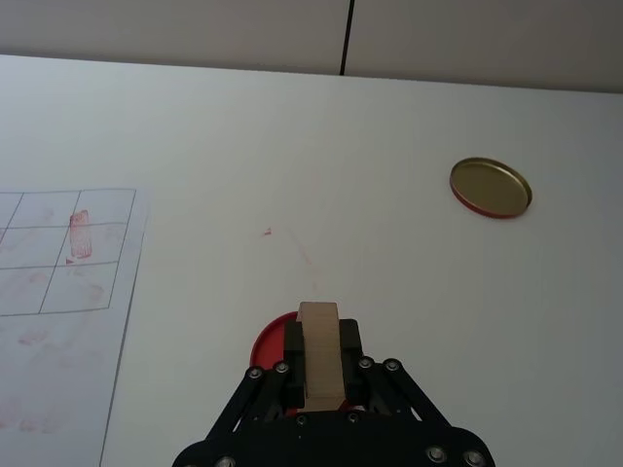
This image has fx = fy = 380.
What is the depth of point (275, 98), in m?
0.379
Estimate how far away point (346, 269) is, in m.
0.272
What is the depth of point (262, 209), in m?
0.300
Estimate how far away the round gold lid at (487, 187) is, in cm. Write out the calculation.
Physical size ≈ 6.9 cm
Opposite edges: (451, 169), (527, 207)
Size in the image = √((527 − 451)² + (207 − 169)²) = 85 px
Depth = focal length × physical size / size in the image = 380 × 6.9 / 85 = 30.8 cm
